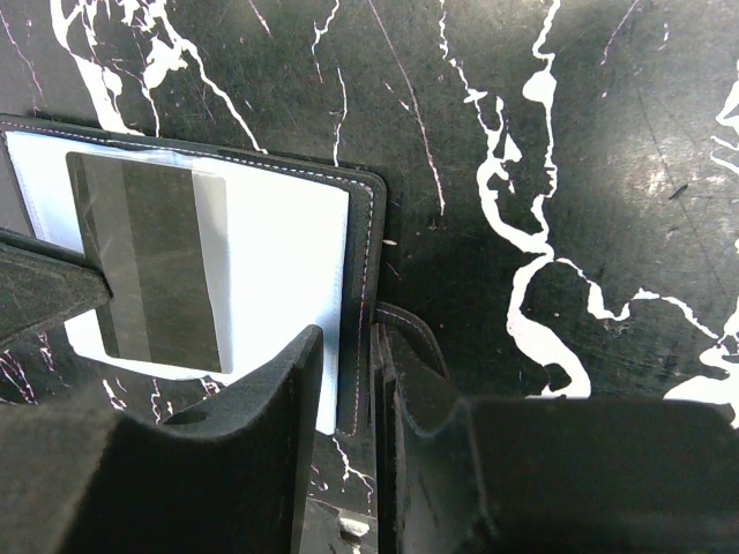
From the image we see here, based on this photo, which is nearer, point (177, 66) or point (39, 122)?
point (177, 66)

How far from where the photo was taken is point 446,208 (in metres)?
0.13

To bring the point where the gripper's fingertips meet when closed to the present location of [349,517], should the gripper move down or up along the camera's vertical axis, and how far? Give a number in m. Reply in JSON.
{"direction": "down", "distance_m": 0.094}

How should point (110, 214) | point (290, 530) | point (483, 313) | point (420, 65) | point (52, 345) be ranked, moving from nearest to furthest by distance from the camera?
point (290, 530) < point (420, 65) < point (483, 313) < point (110, 214) < point (52, 345)

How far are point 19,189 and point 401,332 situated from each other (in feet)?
0.52

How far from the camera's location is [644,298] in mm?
116

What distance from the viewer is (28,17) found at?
0.15 metres

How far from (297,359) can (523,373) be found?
0.241ft

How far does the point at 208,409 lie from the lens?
0.08 metres

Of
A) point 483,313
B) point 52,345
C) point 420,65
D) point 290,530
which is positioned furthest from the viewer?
point 52,345

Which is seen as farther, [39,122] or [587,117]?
[39,122]

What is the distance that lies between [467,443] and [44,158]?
189mm

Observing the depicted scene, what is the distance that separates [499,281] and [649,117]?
5.3cm

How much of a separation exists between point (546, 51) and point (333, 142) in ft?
0.19

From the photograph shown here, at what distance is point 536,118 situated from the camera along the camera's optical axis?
0.11m

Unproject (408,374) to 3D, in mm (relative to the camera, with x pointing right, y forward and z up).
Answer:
(8, 97, -20)

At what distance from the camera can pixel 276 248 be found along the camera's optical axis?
0.15 m

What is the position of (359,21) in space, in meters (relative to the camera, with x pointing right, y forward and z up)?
(-0.003, 0.113, 0.065)

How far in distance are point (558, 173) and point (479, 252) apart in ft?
0.10

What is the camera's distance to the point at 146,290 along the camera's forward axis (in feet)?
0.56

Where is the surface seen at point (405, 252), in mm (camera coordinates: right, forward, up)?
(11, 137, 9)

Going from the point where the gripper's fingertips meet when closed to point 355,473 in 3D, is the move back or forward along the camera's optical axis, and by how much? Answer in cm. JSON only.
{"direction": "forward", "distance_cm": 4.4}

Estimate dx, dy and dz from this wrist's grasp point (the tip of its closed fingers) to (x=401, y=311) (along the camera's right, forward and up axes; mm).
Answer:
(18, -4, 7)

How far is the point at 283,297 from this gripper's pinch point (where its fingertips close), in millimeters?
25

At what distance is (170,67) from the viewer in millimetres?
139

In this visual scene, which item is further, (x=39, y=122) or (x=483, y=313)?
(x=39, y=122)

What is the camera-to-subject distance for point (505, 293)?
0.13 metres
